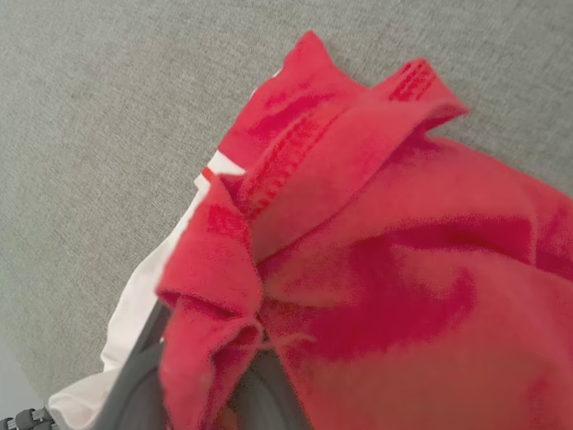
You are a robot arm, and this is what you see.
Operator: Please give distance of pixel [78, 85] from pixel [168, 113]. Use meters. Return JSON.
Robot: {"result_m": 0.07}
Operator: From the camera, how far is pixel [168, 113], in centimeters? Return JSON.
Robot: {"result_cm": 19}
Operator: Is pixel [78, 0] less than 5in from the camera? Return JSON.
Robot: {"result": false}
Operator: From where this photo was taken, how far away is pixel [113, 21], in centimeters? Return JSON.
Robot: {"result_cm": 21}
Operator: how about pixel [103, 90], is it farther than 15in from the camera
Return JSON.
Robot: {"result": false}
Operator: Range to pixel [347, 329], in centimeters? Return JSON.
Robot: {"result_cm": 12}
